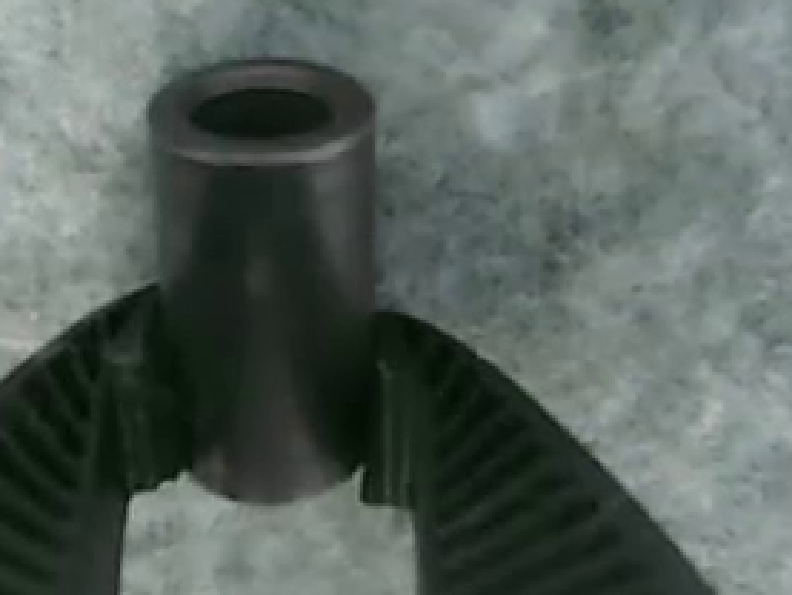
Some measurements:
gripper aperture needed for the black sleeve located at <261, 201>? (Unit: centimetres) Around 1.9 centimeters
From this vantage point, how far off is the black sleeve located at <261, 201>? (Unit: centimetres) Around 10.2 centimeters
The black sleeve located at <261, 201>, length end to end? (Unit: centimetres) Around 3.9 centimeters
